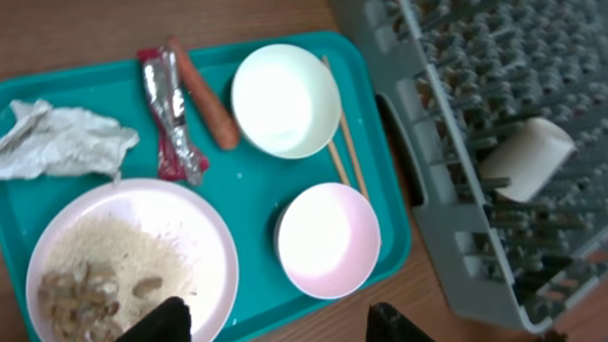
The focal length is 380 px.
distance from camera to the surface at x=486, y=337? 0.542 m
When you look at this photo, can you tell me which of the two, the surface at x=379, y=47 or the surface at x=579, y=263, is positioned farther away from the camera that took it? The surface at x=579, y=263
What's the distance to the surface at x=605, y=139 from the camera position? 0.623 m
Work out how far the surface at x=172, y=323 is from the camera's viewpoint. 0.079 m
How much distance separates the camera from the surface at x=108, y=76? 0.362 m
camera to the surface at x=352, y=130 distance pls 0.482 m
